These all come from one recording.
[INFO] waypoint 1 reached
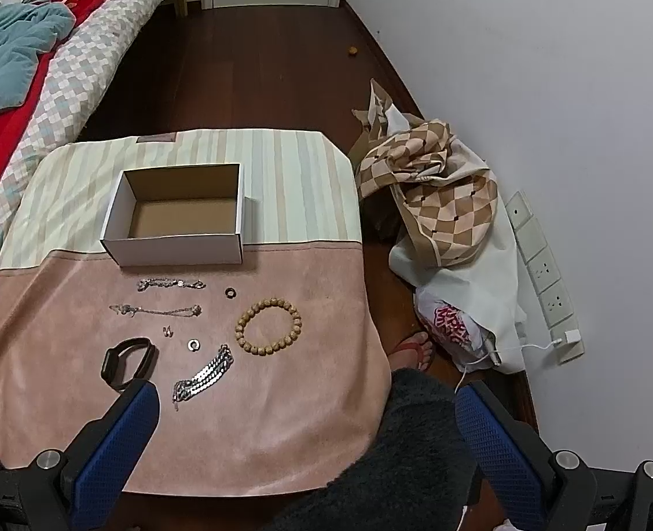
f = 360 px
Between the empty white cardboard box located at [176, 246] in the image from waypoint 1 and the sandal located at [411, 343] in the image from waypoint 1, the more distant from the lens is the sandal.
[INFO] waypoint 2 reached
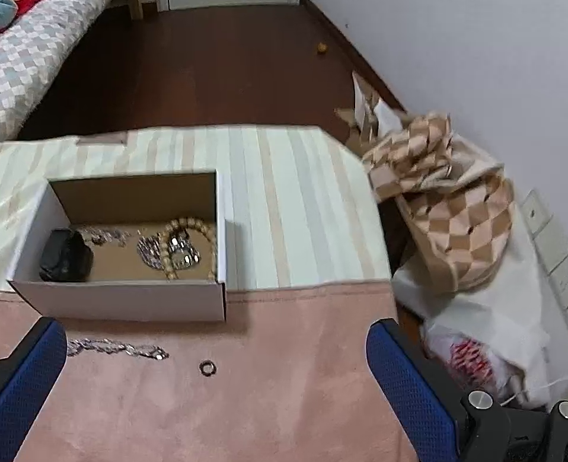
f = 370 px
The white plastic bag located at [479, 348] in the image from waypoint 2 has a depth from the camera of 59.0 cm.
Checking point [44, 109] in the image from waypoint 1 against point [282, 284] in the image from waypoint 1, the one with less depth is point [282, 284] in the image from waypoint 1.
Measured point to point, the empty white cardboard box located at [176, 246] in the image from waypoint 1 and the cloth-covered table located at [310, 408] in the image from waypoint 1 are 25.4 cm apart.
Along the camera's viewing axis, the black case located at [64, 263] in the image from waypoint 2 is 28.1 cm out.
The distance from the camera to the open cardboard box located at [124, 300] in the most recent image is 26.9 cm.
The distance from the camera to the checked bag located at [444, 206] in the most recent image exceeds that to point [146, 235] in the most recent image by 40.7 cm.
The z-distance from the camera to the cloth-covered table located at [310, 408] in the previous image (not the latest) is 38.9 cm.
